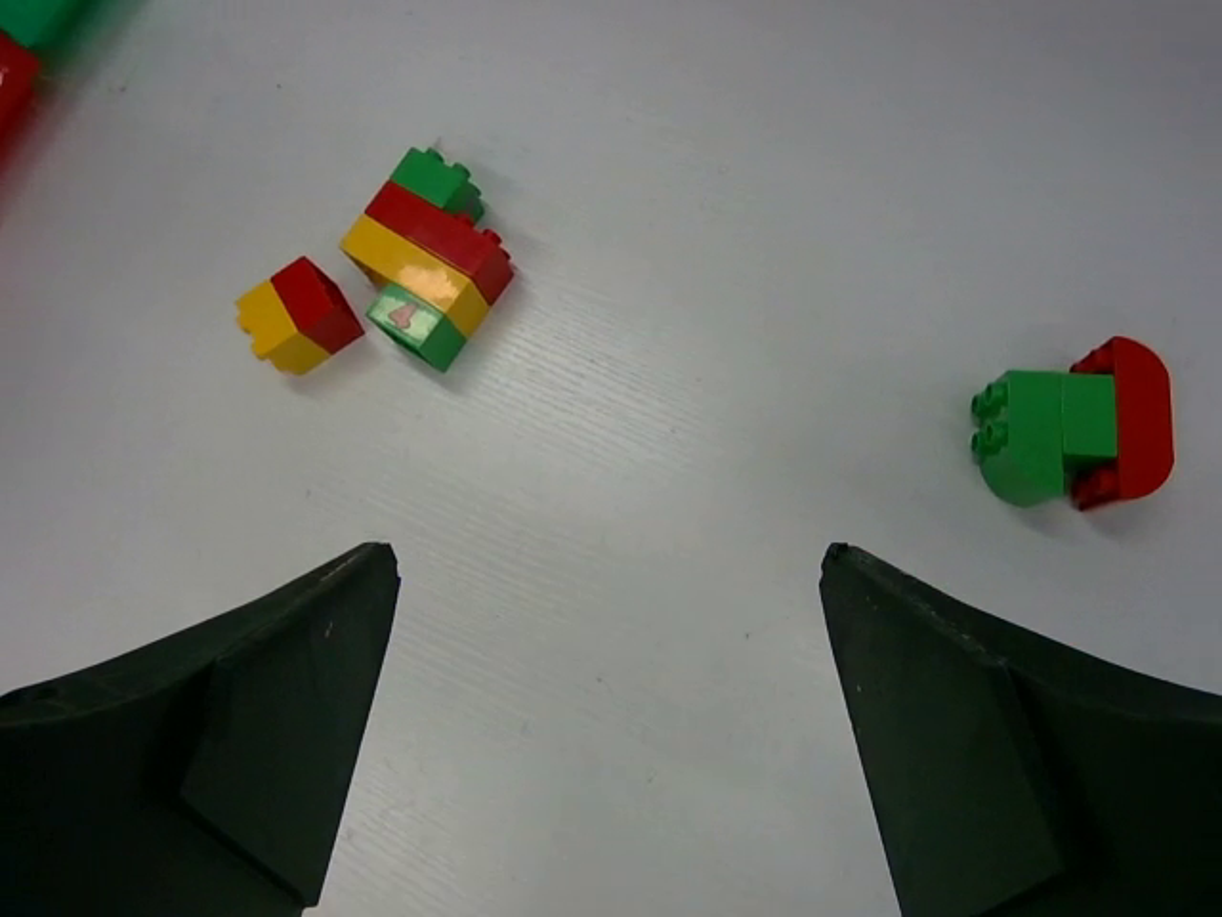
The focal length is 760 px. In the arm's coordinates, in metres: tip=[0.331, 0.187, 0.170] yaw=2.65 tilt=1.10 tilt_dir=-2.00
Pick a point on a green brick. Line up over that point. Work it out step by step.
Green brick: pixel (401, 314)
Spot straight below the gripper: (658, 602)
Gap right in the image ≈ -0.104 m
Gap up in the image ≈ 0.119 m
Image right, in the arm's axes = (cos(yaw), sin(yaw)) = (cos(2.65), sin(2.65)) = (-0.882, 0.472)
Image up, in the arm's axes = (-sin(yaw), cos(yaw)) = (-0.472, -0.882)
Move = gap right × image right + gap up × image up = -0.104 × (-0.882, 0.472) + 0.119 × (-0.472, -0.882) = (0.036, -0.154) m
New position = tip + move = (0.331, 0.187) + (0.036, -0.154) = (0.367, 0.033) m
Distance to move = √(0.036² + (-0.154)²) = 0.158 m
Already lined up (within 0.02 m)? 0.158 ≥ 0.02, so no
